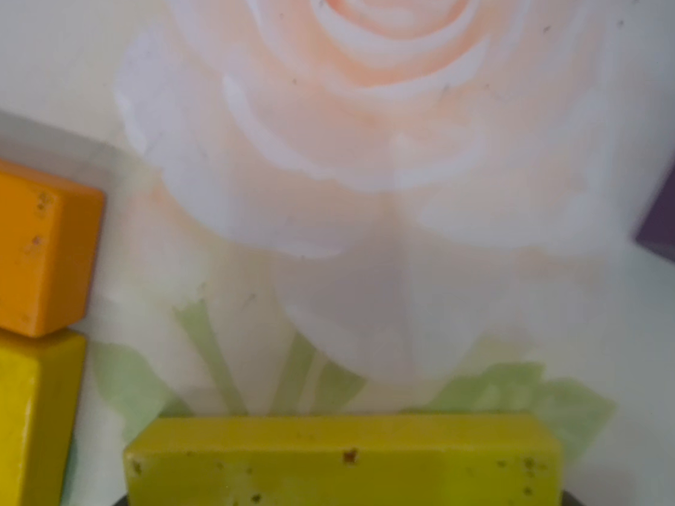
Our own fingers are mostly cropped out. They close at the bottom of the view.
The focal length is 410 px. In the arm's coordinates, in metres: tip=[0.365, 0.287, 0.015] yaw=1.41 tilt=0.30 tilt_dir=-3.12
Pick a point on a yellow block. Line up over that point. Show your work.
Yellow block: pixel (417, 495)
Where the gripper would land: (347, 504)
Error right in the image ≈ 0.015 m
Error up in the image ≈ 0.010 m
Image right, in the arm's axes = (cos(yaw), sin(yaw)) = (cos(1.41), sin(1.41)) = (0.160, 0.987)
Image up, in the arm's axes = (-sin(yaw), cos(yaw)) = (-0.987, 0.160)
Move = error right × image right + error up × image up = 0.015 × (0.160, 0.987) + 0.010 × (-0.987, 0.160) = (-0.007, 0.016) m
Target = tip + move = (0.365, 0.287) + (-0.007, 0.016) = (0.358, 0.303) m
Distance to move = √((-0.007)² + 0.016²) = 0.017 m
Lined up already (within 0.02 m)? 0.017 < 0.02, so yes
